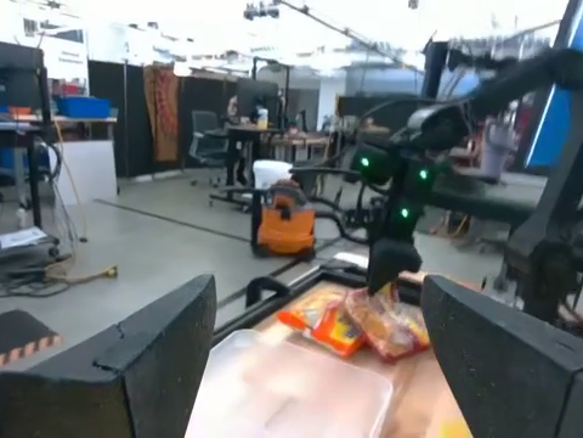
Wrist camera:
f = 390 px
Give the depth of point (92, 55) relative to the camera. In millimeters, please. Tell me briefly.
From the viewpoint of this photo, point (92, 55) is 4988 millimeters away.
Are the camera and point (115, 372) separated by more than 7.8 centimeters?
no
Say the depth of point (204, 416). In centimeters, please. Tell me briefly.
The depth of point (204, 416) is 40.7 centimeters.
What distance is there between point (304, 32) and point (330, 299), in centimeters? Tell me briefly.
The distance from point (304, 32) to point (330, 299) is 533.8 centimeters.
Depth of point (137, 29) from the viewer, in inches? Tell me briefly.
The distance from the camera to point (137, 29) is 204.3 inches.
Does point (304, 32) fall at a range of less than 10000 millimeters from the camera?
yes
